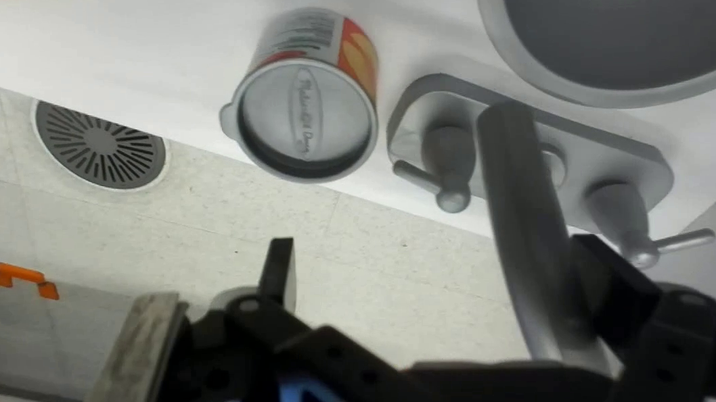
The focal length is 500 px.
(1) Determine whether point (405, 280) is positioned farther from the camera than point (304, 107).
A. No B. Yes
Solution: B
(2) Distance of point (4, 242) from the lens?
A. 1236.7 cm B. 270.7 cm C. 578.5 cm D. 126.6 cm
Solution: D
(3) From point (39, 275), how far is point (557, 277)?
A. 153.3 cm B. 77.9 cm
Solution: A
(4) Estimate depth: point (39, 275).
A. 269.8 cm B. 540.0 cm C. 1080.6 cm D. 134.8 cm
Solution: D
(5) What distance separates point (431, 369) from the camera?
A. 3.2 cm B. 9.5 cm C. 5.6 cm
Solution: B
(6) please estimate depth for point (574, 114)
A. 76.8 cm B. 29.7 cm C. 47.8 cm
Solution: B
